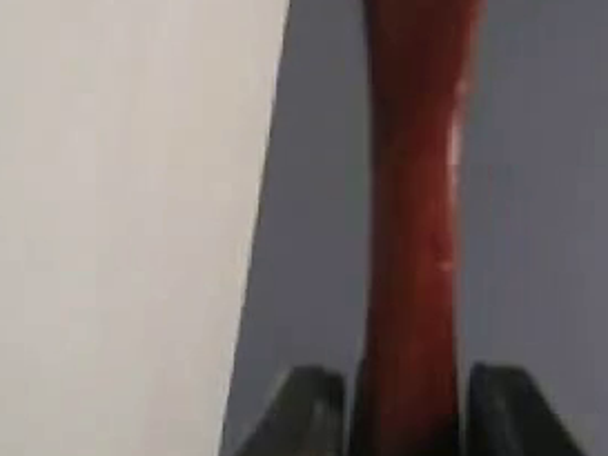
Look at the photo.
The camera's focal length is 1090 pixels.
depth at the spoon at column 419, row 114: 90 mm.
farther item, point column 255, row 381 vs point column 21, row 163: Point column 255, row 381.
range to point column 442, row 225: 97 mm.
the spoon at column 419, row 114 / point column 5, row 190 distance: 223 mm.
sensor-to-point column 248, row 154 distance: 412 mm.
point column 344, row 112 depth: 425 mm.
